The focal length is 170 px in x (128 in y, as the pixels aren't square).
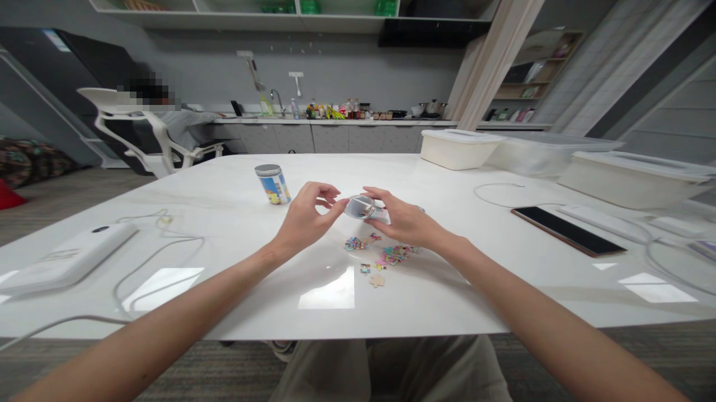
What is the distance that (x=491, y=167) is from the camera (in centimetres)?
72.7

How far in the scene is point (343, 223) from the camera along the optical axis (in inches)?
14.99

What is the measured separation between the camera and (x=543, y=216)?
15.68 inches

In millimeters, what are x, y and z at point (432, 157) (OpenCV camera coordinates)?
(334, -253, 749)

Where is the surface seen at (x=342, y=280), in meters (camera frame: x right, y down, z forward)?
(-0.018, 0.154, 0.257)

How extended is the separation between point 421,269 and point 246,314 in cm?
25.0

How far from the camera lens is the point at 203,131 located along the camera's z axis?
5.998 feet

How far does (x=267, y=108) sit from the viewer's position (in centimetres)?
212.5

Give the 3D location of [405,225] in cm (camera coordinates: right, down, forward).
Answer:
(7.0, 4.5, 24.3)

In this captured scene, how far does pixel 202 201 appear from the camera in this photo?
45.5cm

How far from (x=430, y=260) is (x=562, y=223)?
1.121 feet

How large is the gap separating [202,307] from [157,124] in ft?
6.281

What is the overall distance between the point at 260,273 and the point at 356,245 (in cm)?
16.3

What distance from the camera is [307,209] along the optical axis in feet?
0.723

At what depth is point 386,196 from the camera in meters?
0.254

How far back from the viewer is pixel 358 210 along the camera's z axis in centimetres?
32.8

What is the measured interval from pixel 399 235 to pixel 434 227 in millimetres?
50

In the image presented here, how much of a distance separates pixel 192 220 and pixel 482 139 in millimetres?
887
